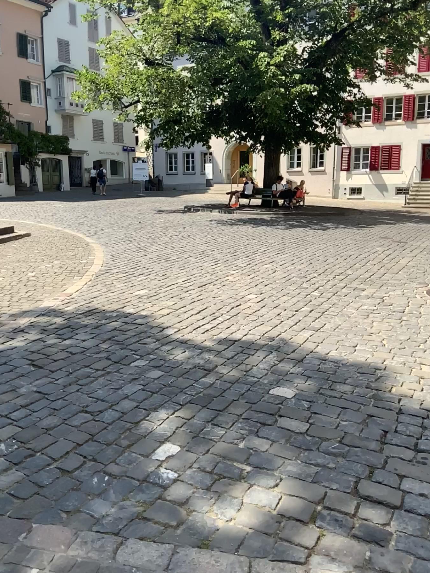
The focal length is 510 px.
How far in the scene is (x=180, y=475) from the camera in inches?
101

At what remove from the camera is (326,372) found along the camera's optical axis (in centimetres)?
382

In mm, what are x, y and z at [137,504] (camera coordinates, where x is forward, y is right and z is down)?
(2352, -355, 996)

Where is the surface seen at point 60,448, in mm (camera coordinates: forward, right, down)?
(2813, -845, 891)

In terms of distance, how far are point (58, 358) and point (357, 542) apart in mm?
2770

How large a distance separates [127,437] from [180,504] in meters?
0.70

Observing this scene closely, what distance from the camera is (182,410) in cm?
323

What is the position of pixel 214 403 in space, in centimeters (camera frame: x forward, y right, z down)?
(333, -1, 76)

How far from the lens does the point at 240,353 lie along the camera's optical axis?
13.8ft

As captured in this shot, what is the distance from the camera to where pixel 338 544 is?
2099 millimetres

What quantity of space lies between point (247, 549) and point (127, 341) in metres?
2.68

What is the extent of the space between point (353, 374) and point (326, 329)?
103 centimetres

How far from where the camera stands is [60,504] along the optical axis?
2354 millimetres

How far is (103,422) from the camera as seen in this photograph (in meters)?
3.10

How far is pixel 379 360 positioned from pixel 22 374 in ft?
8.94

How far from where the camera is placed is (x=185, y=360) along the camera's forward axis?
406cm

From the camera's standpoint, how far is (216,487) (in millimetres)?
2458

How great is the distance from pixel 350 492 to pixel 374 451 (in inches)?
16.3
